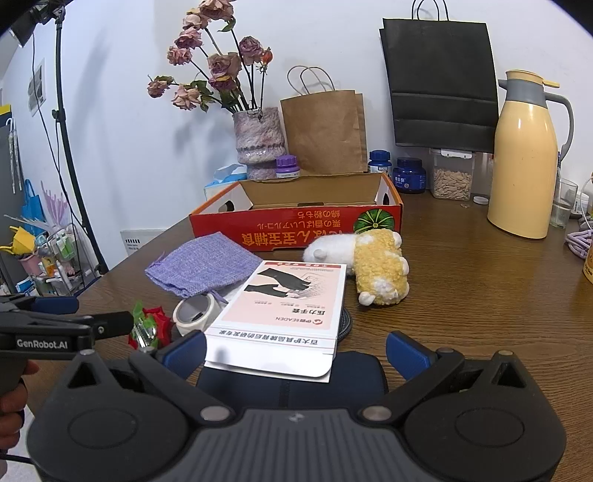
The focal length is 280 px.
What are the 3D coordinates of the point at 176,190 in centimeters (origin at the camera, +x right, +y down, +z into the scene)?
(-47.4, -30.4, 97.6)

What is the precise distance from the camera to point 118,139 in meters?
0.93

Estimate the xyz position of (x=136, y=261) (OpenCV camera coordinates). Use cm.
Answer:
(-31.4, -1.2, 47.2)

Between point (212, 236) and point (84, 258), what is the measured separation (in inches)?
67.86

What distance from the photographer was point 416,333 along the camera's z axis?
24.7cm

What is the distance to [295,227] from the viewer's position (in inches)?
15.66

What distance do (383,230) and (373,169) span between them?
0.40 metres

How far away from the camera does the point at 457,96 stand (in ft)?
1.46

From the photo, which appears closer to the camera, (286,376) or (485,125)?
(286,376)

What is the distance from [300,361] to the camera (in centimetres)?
16.8

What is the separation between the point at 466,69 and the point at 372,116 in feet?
0.97

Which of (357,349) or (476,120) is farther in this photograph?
(476,120)

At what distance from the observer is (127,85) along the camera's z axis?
783 mm

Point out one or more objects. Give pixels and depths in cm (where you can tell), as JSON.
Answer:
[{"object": "white box", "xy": [293, 315], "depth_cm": 21.1}, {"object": "yellow thermos", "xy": [526, 159]}, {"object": "mug", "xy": [589, 265]}]

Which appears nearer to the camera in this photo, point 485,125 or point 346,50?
point 485,125

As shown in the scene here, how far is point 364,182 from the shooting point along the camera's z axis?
0.56 m

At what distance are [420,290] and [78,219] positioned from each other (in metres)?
1.89

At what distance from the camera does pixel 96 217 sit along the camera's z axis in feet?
4.12
